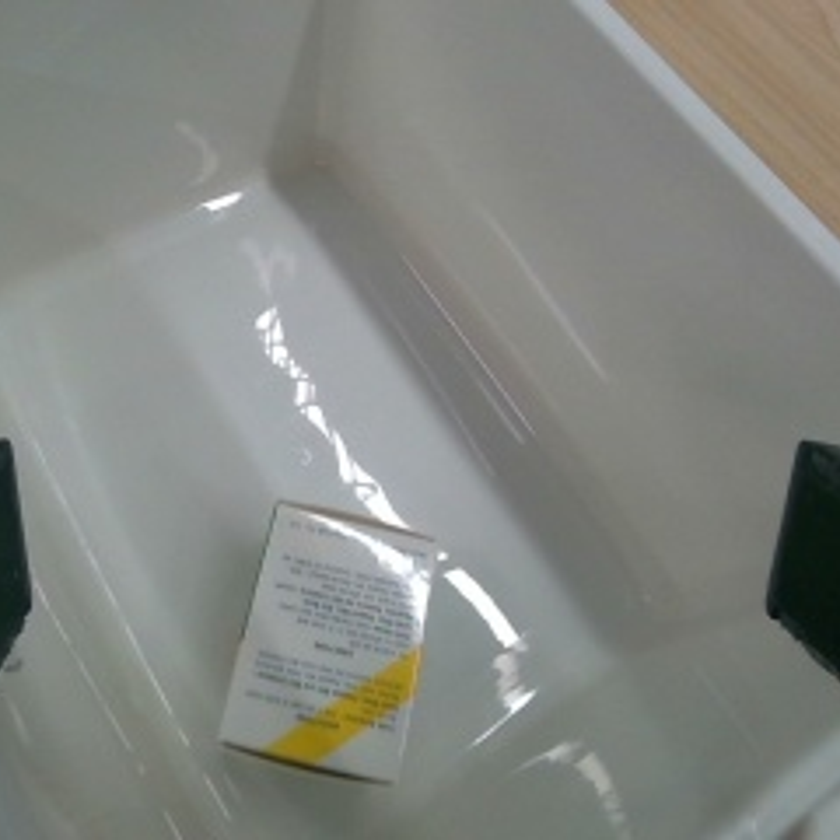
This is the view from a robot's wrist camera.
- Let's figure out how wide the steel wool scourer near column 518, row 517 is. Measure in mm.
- This image doesn't seem to have a steel wool scourer in it.
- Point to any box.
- column 330, row 638
